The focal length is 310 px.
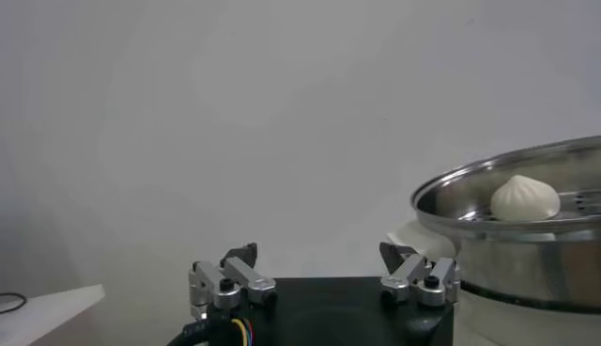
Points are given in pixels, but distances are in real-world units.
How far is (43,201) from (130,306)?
0.300m

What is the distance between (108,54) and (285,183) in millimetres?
449

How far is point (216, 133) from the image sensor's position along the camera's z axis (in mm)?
646

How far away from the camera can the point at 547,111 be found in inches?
24.86

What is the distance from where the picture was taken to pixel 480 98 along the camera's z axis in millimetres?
630

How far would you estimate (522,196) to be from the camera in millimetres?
393

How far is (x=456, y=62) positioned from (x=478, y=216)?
1.132 feet

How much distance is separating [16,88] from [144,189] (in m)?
0.329

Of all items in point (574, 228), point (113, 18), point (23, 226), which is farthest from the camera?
point (23, 226)

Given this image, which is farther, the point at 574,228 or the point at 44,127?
the point at 44,127

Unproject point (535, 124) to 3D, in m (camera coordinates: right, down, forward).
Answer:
(0.483, -0.107, 0.635)

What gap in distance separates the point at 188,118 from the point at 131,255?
0.331m

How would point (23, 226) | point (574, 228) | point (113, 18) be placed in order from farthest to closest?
point (23, 226) > point (113, 18) > point (574, 228)

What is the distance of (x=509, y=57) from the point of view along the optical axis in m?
0.619

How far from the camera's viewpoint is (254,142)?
648mm

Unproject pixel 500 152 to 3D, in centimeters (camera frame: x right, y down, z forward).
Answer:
(41.5, -4.8, 64.3)

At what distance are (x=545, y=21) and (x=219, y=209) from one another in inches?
30.17

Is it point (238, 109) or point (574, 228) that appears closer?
point (574, 228)

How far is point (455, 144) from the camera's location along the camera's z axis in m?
0.643

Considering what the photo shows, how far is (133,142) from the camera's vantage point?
0.650m

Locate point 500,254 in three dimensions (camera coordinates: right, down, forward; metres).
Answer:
(0.164, 0.065, 0.255)

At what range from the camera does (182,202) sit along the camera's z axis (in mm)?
667
